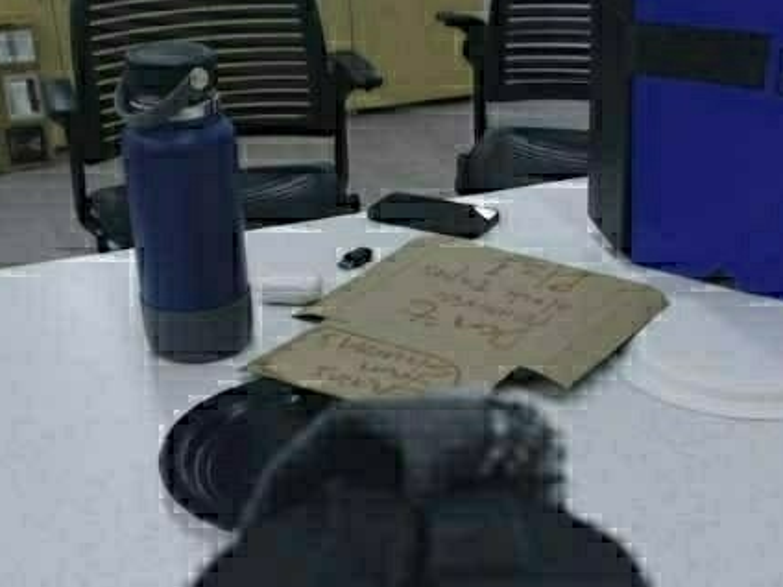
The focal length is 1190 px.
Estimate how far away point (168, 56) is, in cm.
83.6
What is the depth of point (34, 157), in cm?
386.4
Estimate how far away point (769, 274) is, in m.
1.017
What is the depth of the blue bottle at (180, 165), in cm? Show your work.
Real span: about 24.2 cm
Endpoints: (167, 43), (203, 360)
Span in pixels = sqrt((203 - 167)^2 + (360 - 43)^2) = 319 px
Distance = focal length * real span / span in pixels = 1190 * 24.2 / 319 = 90.3 cm
